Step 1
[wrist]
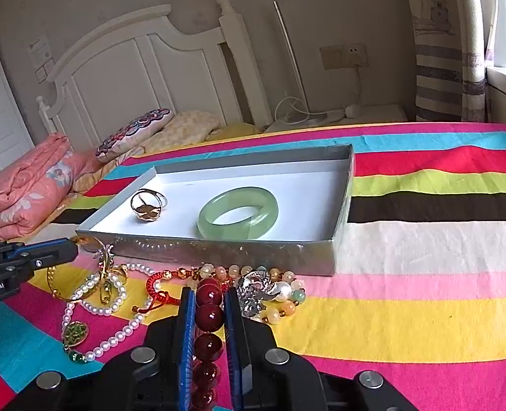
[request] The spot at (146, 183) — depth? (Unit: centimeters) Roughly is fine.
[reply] approximately 42 cm
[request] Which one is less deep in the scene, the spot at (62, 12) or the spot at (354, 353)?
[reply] the spot at (354, 353)
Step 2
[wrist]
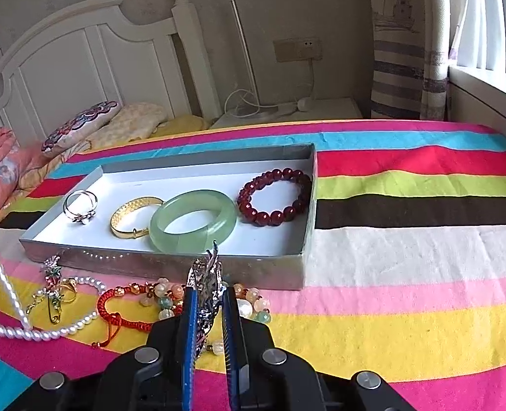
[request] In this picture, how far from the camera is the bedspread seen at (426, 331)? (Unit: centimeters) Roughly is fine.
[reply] approximately 15 cm
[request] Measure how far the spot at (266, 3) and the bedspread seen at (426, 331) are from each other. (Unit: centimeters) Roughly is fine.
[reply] approximately 113 cm
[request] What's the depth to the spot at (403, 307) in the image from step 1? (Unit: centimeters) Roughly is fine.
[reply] approximately 17 cm
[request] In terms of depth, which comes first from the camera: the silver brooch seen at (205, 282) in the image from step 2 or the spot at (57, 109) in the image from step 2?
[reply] the silver brooch seen at (205, 282) in the image from step 2
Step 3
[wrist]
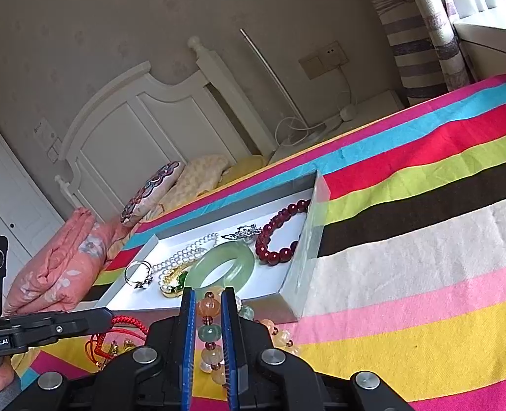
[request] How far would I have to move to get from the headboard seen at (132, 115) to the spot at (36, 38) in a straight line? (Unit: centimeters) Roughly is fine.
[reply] approximately 89 cm
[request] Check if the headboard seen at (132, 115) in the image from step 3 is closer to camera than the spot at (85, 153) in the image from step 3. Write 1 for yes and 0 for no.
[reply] 1
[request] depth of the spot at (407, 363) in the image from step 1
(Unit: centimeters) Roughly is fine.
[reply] approximately 13 cm
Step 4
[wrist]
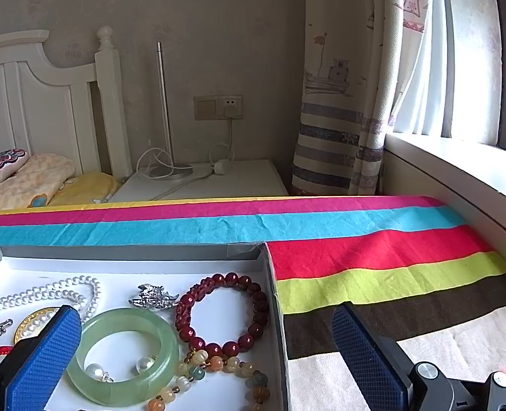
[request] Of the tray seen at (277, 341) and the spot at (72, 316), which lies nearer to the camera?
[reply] the spot at (72, 316)
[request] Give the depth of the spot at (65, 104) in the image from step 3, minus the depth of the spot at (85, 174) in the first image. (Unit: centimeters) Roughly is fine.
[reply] 33 cm
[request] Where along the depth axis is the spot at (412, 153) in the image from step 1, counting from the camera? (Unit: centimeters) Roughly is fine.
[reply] approximately 34 cm
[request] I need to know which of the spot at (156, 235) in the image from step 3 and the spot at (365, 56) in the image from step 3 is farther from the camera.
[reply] the spot at (365, 56) in the image from step 3
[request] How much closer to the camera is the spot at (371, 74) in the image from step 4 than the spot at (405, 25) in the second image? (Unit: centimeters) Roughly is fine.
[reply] 9 cm
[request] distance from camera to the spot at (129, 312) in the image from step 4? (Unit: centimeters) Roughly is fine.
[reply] approximately 19 cm
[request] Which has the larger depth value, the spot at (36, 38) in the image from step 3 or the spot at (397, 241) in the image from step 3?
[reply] the spot at (36, 38) in the image from step 3
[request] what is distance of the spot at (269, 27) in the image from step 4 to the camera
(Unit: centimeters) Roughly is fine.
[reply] approximately 94 cm
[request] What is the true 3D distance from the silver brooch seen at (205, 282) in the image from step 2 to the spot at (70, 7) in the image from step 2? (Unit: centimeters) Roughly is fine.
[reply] approximately 146 cm
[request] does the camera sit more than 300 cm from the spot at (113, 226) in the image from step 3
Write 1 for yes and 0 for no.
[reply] 0
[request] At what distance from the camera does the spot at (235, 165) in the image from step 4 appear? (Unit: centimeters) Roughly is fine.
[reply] approximately 107 cm
